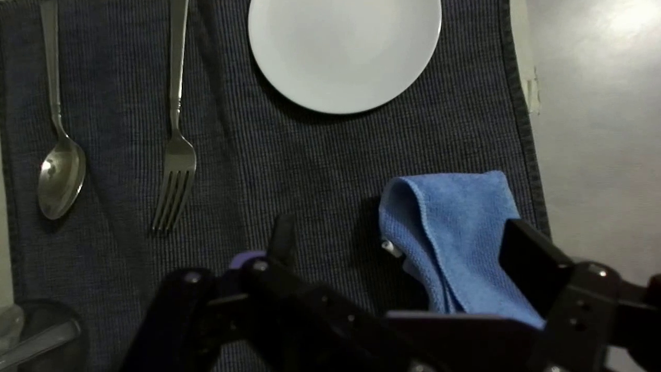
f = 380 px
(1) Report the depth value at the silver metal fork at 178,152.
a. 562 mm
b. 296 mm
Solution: b. 296 mm
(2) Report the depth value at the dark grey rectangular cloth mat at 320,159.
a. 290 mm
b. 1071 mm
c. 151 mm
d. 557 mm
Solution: a. 290 mm
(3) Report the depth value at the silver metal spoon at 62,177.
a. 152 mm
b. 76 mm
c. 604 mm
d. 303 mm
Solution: d. 303 mm
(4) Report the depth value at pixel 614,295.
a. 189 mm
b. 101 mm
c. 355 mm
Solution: b. 101 mm
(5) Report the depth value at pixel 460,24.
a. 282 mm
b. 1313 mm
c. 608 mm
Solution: a. 282 mm
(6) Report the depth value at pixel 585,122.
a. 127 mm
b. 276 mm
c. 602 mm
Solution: b. 276 mm
